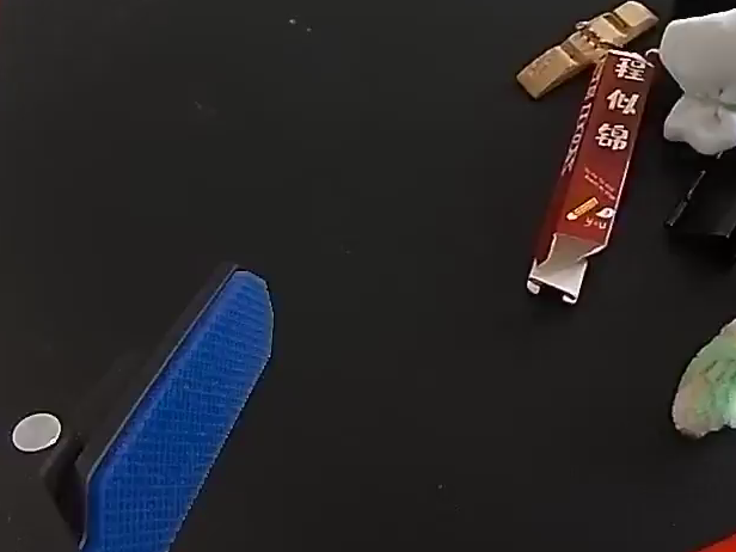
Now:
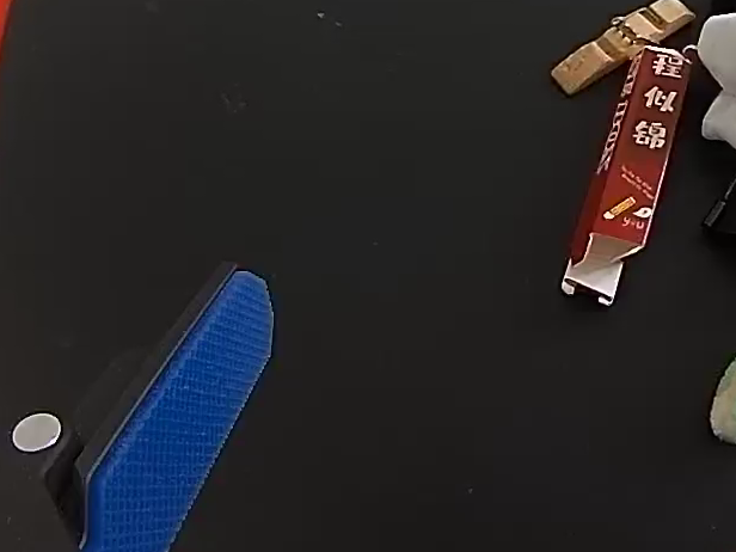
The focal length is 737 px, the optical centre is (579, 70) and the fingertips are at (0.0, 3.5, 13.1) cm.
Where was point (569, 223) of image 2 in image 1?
[533, 224]
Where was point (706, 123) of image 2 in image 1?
[668, 125]
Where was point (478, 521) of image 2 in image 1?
[448, 516]
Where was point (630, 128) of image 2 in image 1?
[593, 131]
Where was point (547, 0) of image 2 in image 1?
[510, 3]
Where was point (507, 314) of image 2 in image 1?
[477, 316]
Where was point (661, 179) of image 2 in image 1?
[623, 180]
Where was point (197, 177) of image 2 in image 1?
[176, 183]
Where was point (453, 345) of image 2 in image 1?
[422, 345]
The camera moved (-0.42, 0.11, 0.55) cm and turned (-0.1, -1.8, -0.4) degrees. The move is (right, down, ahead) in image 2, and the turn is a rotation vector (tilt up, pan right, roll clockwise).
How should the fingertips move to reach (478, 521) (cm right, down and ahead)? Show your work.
Same point in image 1: (448, 516)
Lens distortion: too large to triangulate
Depth ~ 16.8 cm
Right of the camera ~ -2.7 cm
Down from the camera ~ 12.0 cm
From the fingertips = (right, down, depth) - fingertips = (-2.7, 12.0, 16.8) - (0.0, 3.5, 13.1) = (-2.7, 8.5, 3.7) cm
Would the fingertips close on that exact spot? no
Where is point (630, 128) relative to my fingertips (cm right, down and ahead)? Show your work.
Same point in image 1: (593, 131)
Lens distortion: small
Without the rotation = (593, 131) rotated by (0.1, 1.8, 0.4) degrees = (616, 130)
Parallax in x = 616 - 630 = -14 px
Pixels from centre = 616 - 579 = 37 px
Depth = (focal length * move right - pixels from centre * move ahead) / parallax = (737 * (-0.42) - 37 * 0.55) / (-14) = (-309.54 - 20.35) / (-14) = -329.89 / (-14) = 23.6 cm
Right of the camera = (x - centre x) * depth / focal length = (630 - 579) * 23.6 / 737 = 1.6 cm
Down from the camera = (y - centre y) * depth / focal length = (128 - 70) * 23.6 / 737 = 1.9 cm
From the fingertips = (right, down, depth) - fingertips = (1.6, 1.9, 23.6) - (0.0, 3.5, 13.1) = (1.6, -1.6, 10.5) cm
Would the fingertips close on that exact spot? no
